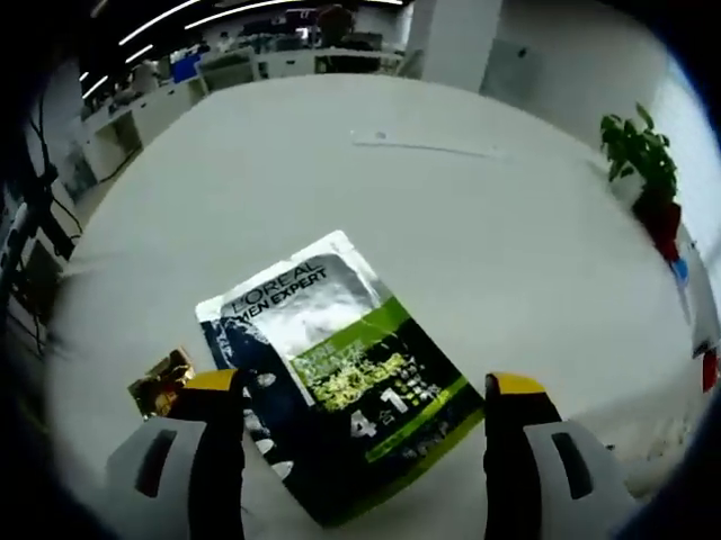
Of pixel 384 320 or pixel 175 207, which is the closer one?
pixel 384 320

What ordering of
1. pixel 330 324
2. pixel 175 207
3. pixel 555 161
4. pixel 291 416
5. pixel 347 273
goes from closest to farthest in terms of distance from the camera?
1. pixel 291 416
2. pixel 330 324
3. pixel 347 273
4. pixel 175 207
5. pixel 555 161

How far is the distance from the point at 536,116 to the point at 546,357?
3.036 meters

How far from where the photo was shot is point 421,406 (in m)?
0.113

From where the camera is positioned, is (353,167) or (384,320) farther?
(353,167)

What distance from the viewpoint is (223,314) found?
135 millimetres

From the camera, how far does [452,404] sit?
0.374 ft

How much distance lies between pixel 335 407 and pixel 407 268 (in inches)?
4.14

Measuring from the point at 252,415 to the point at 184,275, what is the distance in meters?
0.121

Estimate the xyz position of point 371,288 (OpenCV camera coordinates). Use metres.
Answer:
(0.004, 0.013, 0.156)

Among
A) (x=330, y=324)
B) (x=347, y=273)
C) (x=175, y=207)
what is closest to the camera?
(x=330, y=324)

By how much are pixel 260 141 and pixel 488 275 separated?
0.319 m

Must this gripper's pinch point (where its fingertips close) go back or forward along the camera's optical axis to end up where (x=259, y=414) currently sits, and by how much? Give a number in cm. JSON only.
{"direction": "back", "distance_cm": 2.1}

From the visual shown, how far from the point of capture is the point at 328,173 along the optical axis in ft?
0.752

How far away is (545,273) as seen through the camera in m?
0.179

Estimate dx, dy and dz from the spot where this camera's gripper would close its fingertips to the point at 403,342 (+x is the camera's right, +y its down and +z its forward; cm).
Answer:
(2.5, -0.7, 1.0)

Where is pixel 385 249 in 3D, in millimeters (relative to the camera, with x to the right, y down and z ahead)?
(15, -14, 178)

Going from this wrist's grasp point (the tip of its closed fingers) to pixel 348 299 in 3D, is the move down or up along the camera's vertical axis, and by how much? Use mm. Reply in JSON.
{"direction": "up", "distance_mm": 31}

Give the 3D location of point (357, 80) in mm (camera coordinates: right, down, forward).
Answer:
(-22, -553, 542)

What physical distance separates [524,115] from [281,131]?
94.2cm

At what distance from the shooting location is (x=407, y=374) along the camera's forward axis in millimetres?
123

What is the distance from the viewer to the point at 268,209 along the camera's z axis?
19.4 cm

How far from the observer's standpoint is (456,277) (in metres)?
0.168

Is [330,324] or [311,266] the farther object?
[311,266]

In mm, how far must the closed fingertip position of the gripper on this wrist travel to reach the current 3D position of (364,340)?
13

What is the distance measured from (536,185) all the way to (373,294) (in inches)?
12.51

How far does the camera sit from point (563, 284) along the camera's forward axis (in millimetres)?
174
